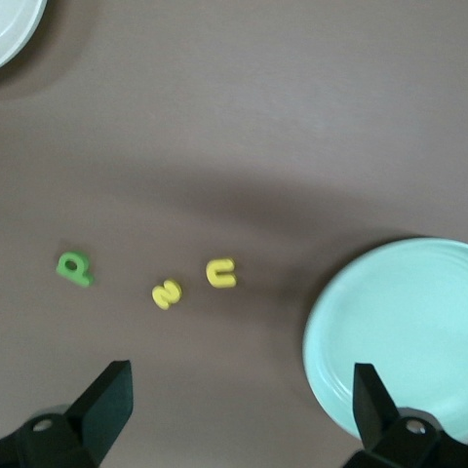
<question>gripper has to go right for the blue plate @ (446,321)? (Y/N)</question>
<answer>Y</answer>
<question>How far does the TCP still need to travel forward to reach the level of the blue plate @ (446,321)?</question>
<answer>16.5 cm forward.</answer>
